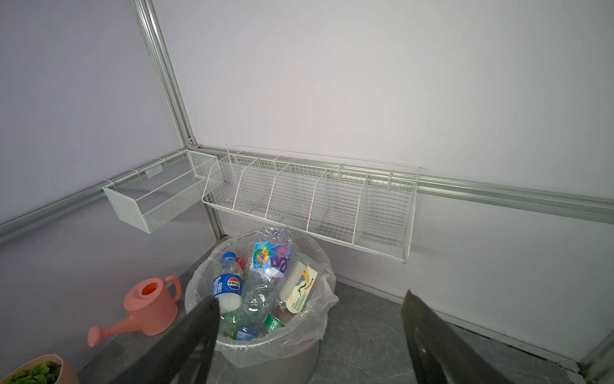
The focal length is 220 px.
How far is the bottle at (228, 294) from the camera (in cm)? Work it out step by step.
Real span ~ 5.5 cm
Edges: (211, 293), (241, 296)
Span in the image = sqrt((241 - 211)**2 + (296 - 293)**2) = 30 px
Depth = focal length * real span / span in the image = 220 * 5.5 / 30 = 40.3 cm
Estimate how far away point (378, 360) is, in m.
0.548
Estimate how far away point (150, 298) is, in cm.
58.3
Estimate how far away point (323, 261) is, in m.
0.456
